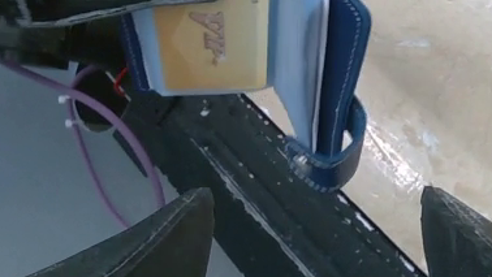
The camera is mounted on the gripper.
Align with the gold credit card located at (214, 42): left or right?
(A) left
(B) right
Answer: A
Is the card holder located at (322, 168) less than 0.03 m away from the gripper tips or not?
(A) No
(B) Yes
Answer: A
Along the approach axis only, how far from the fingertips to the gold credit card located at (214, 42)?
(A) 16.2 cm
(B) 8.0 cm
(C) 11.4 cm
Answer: C
